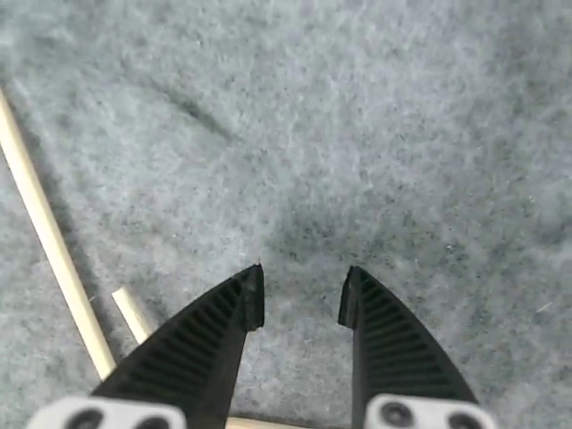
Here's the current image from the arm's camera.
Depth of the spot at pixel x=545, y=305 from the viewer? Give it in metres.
0.138
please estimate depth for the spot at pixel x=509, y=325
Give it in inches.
5.5
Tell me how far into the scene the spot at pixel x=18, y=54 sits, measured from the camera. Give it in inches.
4.6
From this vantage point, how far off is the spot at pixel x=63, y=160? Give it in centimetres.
12.5
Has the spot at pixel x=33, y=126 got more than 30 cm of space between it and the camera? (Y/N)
N
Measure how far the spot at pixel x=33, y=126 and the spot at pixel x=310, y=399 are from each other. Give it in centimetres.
12.7
